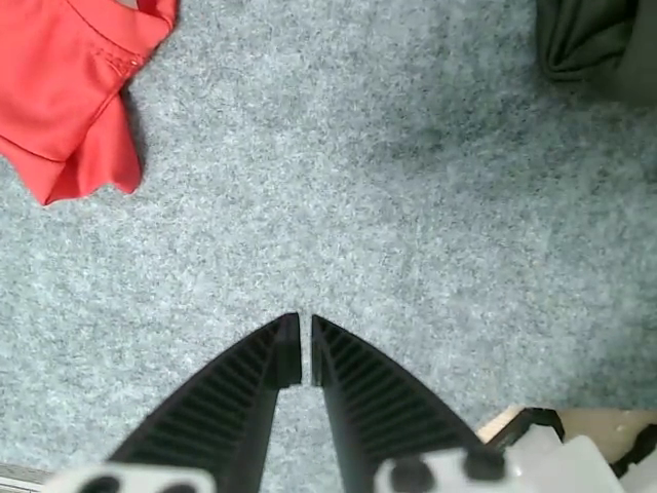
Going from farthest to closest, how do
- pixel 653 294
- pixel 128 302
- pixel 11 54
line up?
pixel 128 302, pixel 653 294, pixel 11 54

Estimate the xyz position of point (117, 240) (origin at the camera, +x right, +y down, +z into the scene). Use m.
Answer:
(-0.096, -0.003, 0.214)

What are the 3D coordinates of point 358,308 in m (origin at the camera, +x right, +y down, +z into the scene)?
(0.015, 0.027, 0.209)

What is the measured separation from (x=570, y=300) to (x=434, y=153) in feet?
0.278

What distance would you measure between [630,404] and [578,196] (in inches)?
3.87

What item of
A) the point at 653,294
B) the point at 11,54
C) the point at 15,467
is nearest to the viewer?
the point at 11,54

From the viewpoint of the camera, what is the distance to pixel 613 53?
149 millimetres

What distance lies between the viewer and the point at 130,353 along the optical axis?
231 mm

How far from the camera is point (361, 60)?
0.590 ft

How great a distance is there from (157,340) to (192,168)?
0.087 metres

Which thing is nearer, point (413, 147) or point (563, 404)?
point (413, 147)

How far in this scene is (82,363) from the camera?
0.235 meters

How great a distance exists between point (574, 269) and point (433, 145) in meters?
0.078

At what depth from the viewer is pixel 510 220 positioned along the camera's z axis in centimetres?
19.0

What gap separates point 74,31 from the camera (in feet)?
0.544

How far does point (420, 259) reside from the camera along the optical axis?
0.199 meters

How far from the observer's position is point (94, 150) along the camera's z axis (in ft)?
0.628

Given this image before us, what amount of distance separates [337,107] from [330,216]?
1.76 inches

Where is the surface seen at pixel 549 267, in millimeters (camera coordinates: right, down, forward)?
(93, 8, 193)

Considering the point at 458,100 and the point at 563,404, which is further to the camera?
the point at 563,404

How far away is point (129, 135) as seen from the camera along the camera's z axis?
193 millimetres

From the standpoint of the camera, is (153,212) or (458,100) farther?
(153,212)
